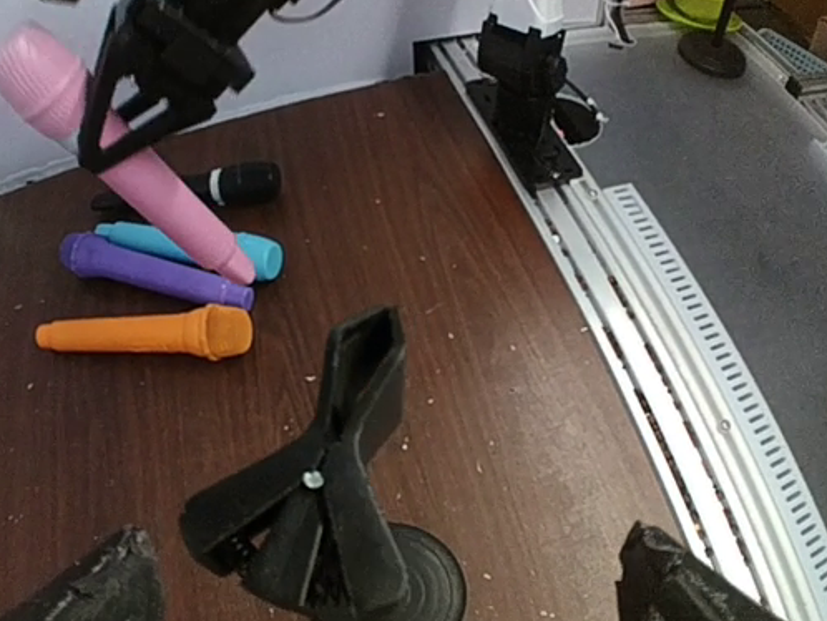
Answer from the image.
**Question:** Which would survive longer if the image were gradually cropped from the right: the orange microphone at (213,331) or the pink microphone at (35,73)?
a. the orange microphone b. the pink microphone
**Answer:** b

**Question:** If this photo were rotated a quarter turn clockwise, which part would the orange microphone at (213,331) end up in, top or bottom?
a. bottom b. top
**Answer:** b

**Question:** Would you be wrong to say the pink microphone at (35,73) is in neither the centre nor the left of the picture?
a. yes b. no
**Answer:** a

